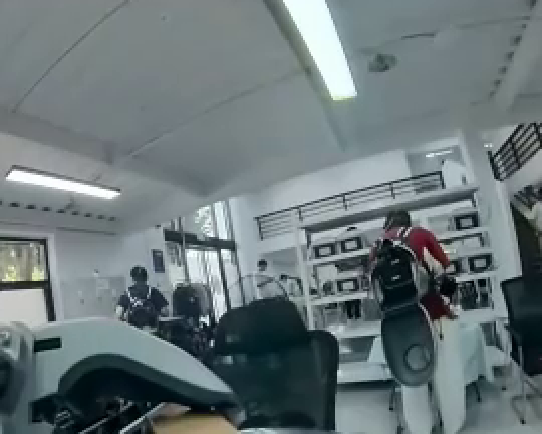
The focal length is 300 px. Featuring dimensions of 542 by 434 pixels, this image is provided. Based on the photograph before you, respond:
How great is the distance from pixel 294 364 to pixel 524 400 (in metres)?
1.965

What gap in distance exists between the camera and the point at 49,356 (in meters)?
0.125

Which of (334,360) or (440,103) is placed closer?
(334,360)

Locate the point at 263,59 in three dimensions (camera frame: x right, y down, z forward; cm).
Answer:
(-5.1, -117.8, 224.6)

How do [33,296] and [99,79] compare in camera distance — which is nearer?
[99,79]

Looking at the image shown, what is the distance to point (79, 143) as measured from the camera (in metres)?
2.567

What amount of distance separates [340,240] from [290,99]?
145.8 cm

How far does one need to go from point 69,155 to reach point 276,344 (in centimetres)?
292.6

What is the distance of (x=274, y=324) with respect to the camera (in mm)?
995

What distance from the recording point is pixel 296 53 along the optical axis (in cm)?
209.3

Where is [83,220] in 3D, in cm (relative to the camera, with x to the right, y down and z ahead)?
(-286.3, -6.4, 430.0)

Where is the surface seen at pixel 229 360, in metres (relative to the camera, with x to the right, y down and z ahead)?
(-0.153, 0.513, 1.005)

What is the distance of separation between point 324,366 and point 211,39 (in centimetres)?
206.6

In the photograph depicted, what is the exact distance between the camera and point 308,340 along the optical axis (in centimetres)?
96.8

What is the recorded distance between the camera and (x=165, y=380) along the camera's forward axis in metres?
0.138

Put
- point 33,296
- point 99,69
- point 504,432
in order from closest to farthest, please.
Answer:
point 504,432, point 99,69, point 33,296

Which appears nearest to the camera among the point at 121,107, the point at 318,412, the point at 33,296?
the point at 318,412

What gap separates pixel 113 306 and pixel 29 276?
51.62 inches

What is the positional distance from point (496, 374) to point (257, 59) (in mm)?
3421

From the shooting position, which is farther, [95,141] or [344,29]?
[95,141]

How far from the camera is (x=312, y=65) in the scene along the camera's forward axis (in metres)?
2.371

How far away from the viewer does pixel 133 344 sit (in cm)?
14.2

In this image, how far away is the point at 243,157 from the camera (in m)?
3.721
